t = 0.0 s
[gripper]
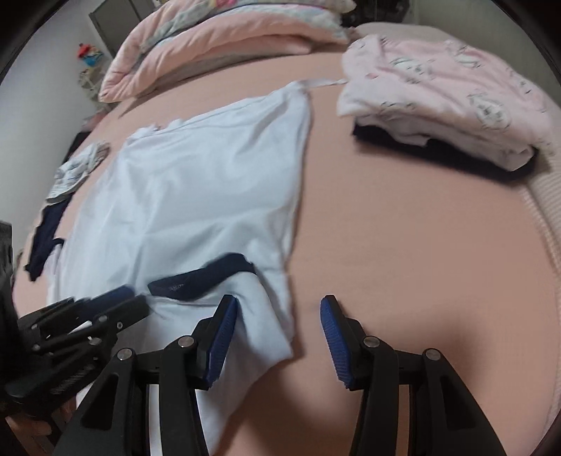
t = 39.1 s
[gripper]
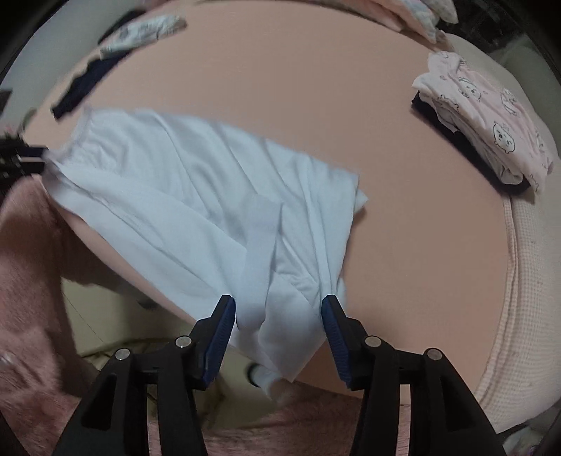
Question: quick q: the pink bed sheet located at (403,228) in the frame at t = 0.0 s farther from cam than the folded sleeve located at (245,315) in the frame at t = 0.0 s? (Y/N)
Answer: Y

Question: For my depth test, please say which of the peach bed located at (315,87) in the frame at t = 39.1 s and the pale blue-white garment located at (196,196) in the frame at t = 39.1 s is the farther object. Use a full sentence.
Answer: Given the peach bed located at (315,87) in the frame at t = 39.1 s and the pale blue-white garment located at (196,196) in the frame at t = 39.1 s, the farther one from the lens is the peach bed.

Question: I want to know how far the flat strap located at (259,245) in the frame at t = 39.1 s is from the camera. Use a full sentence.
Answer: The scene depth at the flat strap located at (259,245) in the frame at t = 39.1 s is 147 millimeters.

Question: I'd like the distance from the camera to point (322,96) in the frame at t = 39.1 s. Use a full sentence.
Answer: Measured from the camera, point (322,96) in the frame at t = 39.1 s is 222 millimeters away.

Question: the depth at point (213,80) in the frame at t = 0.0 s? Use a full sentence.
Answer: From where the picture was taken, point (213,80) in the frame at t = 0.0 s is about 429 millimeters away.

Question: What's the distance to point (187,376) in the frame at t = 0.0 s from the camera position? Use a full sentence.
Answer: The distance from the camera to point (187,376) in the frame at t = 0.0 s comes out to 58 millimeters.

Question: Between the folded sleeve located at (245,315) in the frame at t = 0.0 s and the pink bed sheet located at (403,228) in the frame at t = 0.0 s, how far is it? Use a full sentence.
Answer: From the pink bed sheet located at (403,228) in the frame at t = 0.0 s to the folded sleeve located at (245,315) in the frame at t = 0.0 s it is 122 millimeters.

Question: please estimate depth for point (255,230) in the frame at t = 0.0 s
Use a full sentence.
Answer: The picture puts point (255,230) in the frame at t = 0.0 s at a depth of 144 millimeters.

